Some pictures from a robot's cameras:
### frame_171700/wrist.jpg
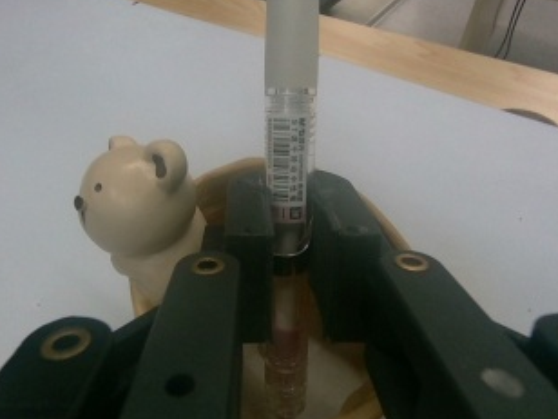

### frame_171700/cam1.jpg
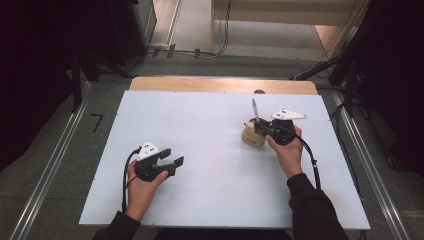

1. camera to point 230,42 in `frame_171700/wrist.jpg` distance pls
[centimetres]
32.1 cm
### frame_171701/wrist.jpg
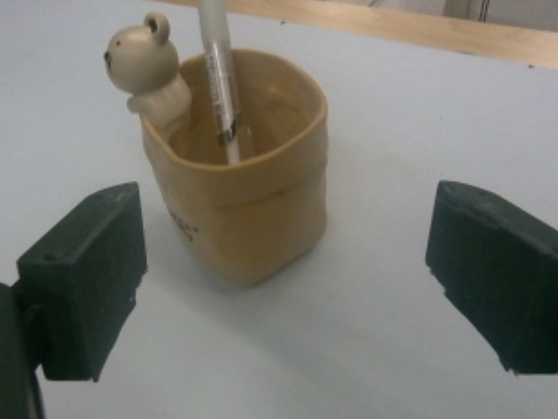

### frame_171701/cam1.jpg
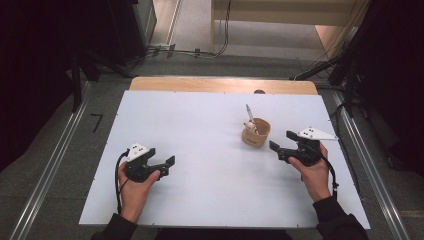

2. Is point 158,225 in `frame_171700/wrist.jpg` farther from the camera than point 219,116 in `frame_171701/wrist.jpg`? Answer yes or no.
No
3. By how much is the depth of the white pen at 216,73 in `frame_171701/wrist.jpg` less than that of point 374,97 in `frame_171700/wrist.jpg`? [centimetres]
11.1 cm
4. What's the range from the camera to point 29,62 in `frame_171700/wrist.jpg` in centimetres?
31.0 cm
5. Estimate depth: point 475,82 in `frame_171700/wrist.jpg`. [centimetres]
31.8 cm
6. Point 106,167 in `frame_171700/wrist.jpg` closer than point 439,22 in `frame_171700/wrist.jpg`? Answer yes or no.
Yes
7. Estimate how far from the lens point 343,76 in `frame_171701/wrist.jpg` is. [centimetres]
29.6 cm
